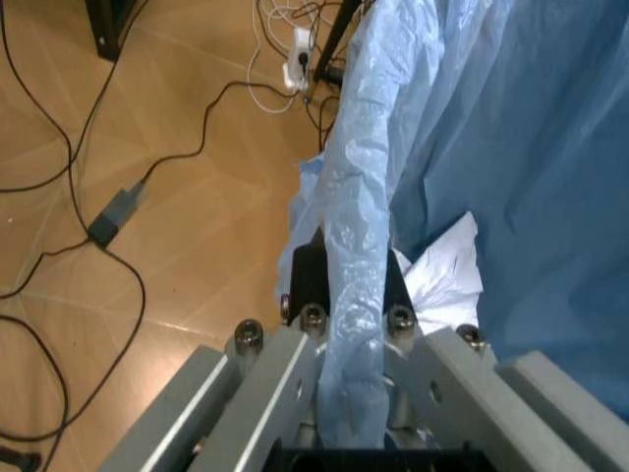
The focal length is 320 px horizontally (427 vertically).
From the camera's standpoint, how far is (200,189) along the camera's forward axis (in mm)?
1019

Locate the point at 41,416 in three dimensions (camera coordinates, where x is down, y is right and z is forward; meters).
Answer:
(0.298, -0.617, 0.716)

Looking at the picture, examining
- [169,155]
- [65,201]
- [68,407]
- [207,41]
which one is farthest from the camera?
[207,41]

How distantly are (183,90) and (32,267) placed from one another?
1.993 ft

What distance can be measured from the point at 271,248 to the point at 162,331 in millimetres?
363

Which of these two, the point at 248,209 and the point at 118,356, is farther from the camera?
the point at 248,209

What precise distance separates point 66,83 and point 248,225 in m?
0.669

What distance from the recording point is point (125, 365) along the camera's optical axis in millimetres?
798

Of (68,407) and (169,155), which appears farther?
(169,155)

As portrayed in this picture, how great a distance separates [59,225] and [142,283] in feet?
0.820

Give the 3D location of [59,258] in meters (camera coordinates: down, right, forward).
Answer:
(0.034, -0.671, 0.830)

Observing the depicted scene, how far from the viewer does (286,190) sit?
1115 mm

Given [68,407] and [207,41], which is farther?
[207,41]

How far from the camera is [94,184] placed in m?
0.921

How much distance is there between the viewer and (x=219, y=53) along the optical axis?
1.231 meters

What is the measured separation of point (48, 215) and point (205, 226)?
408 millimetres

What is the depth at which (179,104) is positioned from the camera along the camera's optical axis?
1099mm

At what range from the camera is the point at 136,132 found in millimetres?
1015

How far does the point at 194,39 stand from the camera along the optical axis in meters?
1.217

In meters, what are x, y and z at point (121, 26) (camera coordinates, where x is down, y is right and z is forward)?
(-0.562, -0.672, 1.098)

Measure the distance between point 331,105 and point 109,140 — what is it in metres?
0.807

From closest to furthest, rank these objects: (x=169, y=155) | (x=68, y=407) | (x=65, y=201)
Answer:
(x=68, y=407)
(x=65, y=201)
(x=169, y=155)

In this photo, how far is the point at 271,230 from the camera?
1.050 m
